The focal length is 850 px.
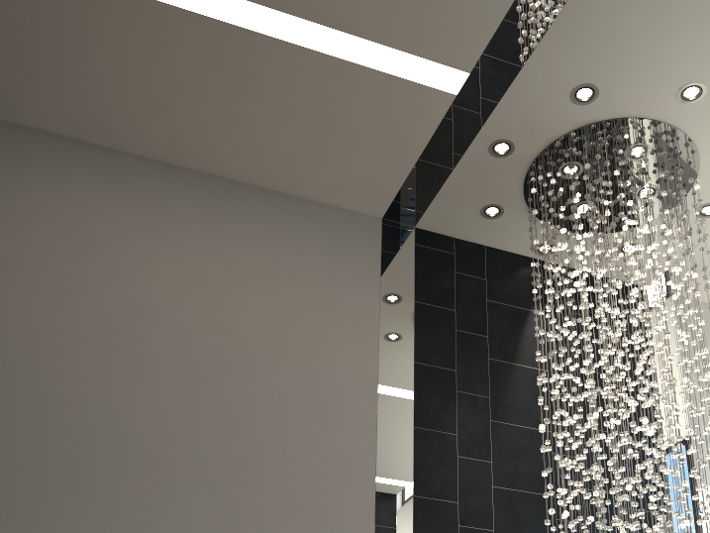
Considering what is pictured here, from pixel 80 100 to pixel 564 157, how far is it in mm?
3510

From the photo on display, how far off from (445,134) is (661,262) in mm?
2524

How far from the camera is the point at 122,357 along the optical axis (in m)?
5.91

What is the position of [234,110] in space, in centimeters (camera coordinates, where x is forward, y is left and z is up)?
(646, 85, 106)

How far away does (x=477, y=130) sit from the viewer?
257 inches

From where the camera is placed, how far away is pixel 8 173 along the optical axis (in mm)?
6392

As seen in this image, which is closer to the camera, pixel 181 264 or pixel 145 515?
pixel 145 515

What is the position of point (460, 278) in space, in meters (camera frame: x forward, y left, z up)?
(7.33, -0.89, -0.11)

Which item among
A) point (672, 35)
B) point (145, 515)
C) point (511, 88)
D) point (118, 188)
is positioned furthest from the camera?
point (118, 188)

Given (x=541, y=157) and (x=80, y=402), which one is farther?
(x=541, y=157)

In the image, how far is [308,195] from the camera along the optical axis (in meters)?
7.17

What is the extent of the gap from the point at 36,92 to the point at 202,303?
1.81 metres

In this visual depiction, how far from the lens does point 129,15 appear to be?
5.85 metres

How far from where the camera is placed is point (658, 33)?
5810mm

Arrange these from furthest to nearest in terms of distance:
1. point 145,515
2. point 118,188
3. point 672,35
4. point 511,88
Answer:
point 118,188 > point 511,88 > point 672,35 > point 145,515

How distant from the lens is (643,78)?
6102 millimetres

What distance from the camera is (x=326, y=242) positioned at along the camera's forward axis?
23.1 feet

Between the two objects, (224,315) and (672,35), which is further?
(224,315)

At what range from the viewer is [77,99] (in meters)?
6.43

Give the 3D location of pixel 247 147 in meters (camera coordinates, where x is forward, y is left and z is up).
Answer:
(6.75, 0.80, 0.85)

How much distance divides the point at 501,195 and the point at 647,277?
183cm

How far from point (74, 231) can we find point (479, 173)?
9.98ft

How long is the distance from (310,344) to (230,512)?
1492 millimetres
